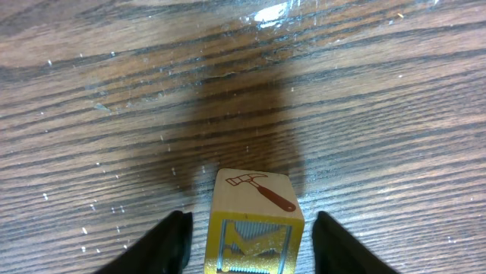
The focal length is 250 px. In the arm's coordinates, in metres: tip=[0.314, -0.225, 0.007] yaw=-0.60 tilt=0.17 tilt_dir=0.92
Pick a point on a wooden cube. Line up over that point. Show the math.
Wooden cube: at (254, 221)
Spot straight below the gripper: (241, 225)
Error right in the image ≈ 0.004 m
Error up in the image ≈ 0.012 m
Image right, in the arm's axes = (cos(yaw), sin(yaw)) = (cos(-0.60), sin(-0.60)) = (0.825, -0.565)
Image up, in the arm's axes = (-sin(yaw), cos(yaw)) = (0.565, 0.825)
Move = error right * image right + error up * image up = 0.004 * (0.825, -0.565) + 0.012 * (0.565, 0.825) = (0.010, 0.008) m
Target = tip + move = (0.314, -0.225) + (0.010, 0.008) = (0.324, -0.217) m
Distance to move = sqrt(0.010^2 + 0.008^2) = 0.013 m
Lined up before moving (within 0.02 m)? 0.013 < 0.02, so yes
